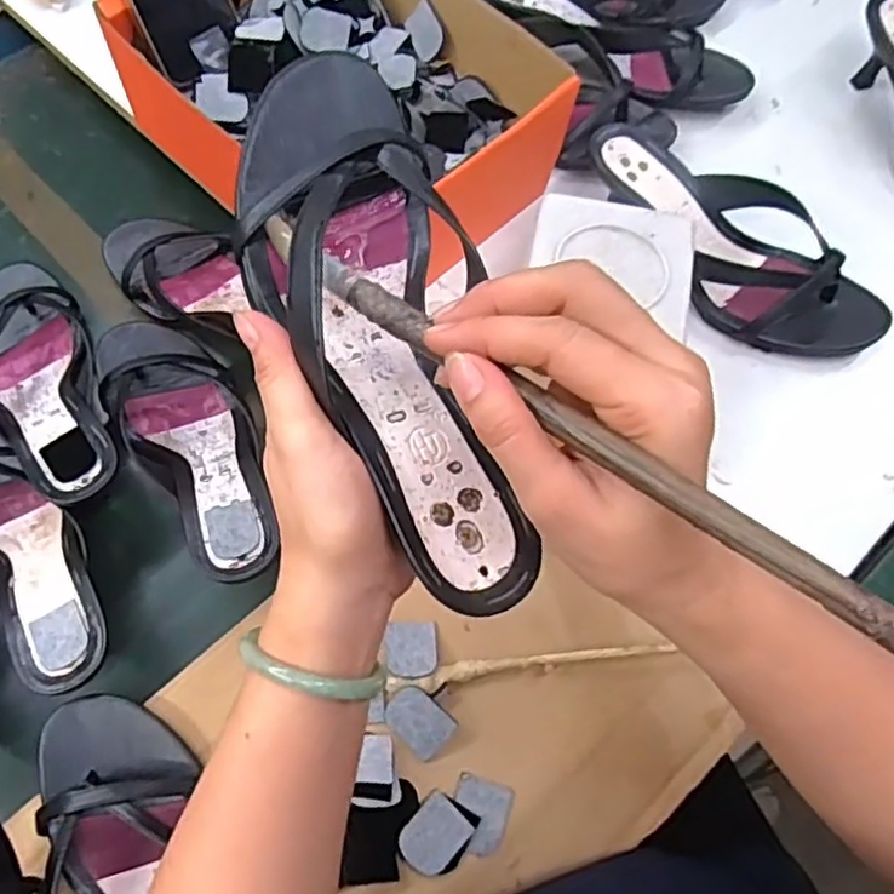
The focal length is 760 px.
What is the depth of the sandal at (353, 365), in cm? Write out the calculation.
Opposite edges: (264, 88), (527, 590)
Real span ≈ 22.9 cm
Span in the image = √((527 - 264)² + (590 - 88)²) = 567 px
Depth = focal length × real span / span in the image = 760 × 22.9 / 567 = 30.7 cm
